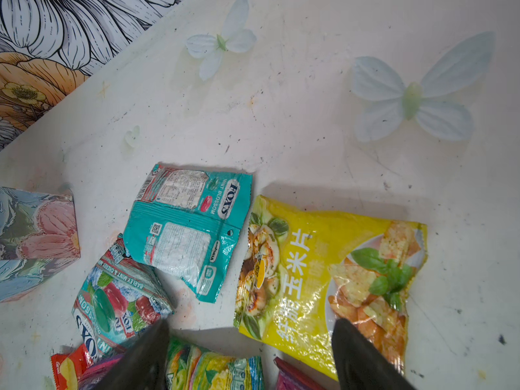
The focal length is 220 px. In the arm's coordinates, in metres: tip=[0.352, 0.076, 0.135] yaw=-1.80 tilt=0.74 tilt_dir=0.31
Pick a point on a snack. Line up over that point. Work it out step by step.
Snack: at (330, 266)
Where the gripper would land: (301, 288)
Offset right in the picture ≈ 0.024 m
Offset up in the picture ≈ 0.018 m
Picture right, in the arm's axes = (cos(yaw), sin(yaw)) = (cos(-1.80), sin(-1.80)) = (-0.227, -0.974)
Picture up, in the arm's axes = (-sin(yaw), cos(yaw)) = (0.974, -0.227)
Move = offset right × picture right + offset up × picture up = 0.024 × (-0.227, -0.974) + 0.018 × (0.974, -0.227) = (0.012, -0.027) m
New position = tip + move = (0.352, 0.076) + (0.012, -0.027) = (0.364, 0.049) m
Length of the move = √(0.012² + (-0.027)²) = 0.030 m
Lined up already (within 0.02 m)? 0.030 ≥ 0.02, so no
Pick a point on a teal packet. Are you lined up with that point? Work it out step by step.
Teal packet: at (189, 212)
Where the gripper would land: (301, 288)
Offset right in the picture ≈ -0.120 m
Offset up in the picture ≈ 0.063 m
Picture right, in the arm's axes = (cos(yaw), sin(yaw)) = (cos(-1.80), sin(-1.80)) = (-0.227, -0.974)
Picture up, in the arm's axes = (-sin(yaw), cos(yaw)) = (0.974, -0.227)
Move = offset right × picture right + offset up × picture up = -0.120 × (-0.227, -0.974) + 0.063 × (0.974, -0.227) = (0.089, 0.103) m
New position = tip + move = (0.352, 0.076) + (0.089, 0.103) = (0.441, 0.179) m
Length of the move = √(0.089² + 0.103²) = 0.136 m
Lined up (within 0.02 m)? 0.136 ≥ 0.02, so no
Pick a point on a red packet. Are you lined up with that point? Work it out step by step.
Red packet: at (70, 366)
Where the gripper would land: (301, 288)
Offset right in the picture ≈ -0.326 m
Offset up in the picture ≈ -0.127 m
Picture right, in the arm's axes = (cos(yaw), sin(yaw)) = (cos(-1.80), sin(-1.80)) = (-0.227, -0.974)
Picture up, in the arm's axes = (-sin(yaw), cos(yaw)) = (0.974, -0.227)
Move = offset right × picture right + offset up × picture up = -0.326 × (-0.227, -0.974) + (-0.127) × (0.974, -0.227) = (-0.050, 0.346) m
New position = tip + move = (0.352, 0.076) + (-0.050, 0.346) = (0.302, 0.422) m
Length of the move = √((-0.050)² + 0.346²) = 0.350 m
Lined up (within 0.02 m)? 0.350 ≥ 0.02, so no
